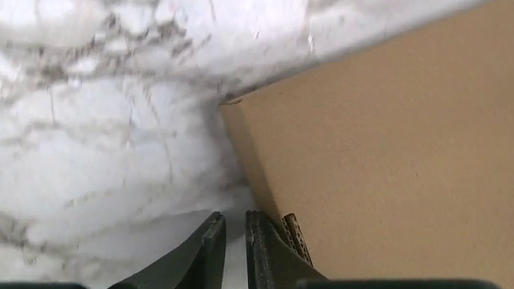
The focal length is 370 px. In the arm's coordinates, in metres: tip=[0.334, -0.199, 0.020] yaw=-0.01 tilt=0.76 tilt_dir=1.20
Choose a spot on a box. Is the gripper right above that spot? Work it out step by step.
Box: at (400, 158)
Going straight down, the gripper lands at: (233, 215)
Error right in the image ~ 0.073 m
Error up in the image ~ 0.022 m
Image right, in the arm's axes = (cos(yaw), sin(yaw)) = (cos(-0.01), sin(-0.01)) = (1.000, -0.010)
Image up, in the arm's axes = (-sin(yaw), cos(yaw)) = (0.010, 1.000)
Move = error right * image right + error up * image up = 0.073 * (1.000, -0.010) + 0.022 * (0.010, 1.000) = (0.073, 0.021) m
Goal = tip + move = (0.334, -0.199) + (0.073, 0.021) = (0.407, -0.178) m
Distance to move = sqrt(0.073**2 + 0.021**2) = 0.076 m
Lined up (within 0.02 m)? 0.076 >= 0.02, so no
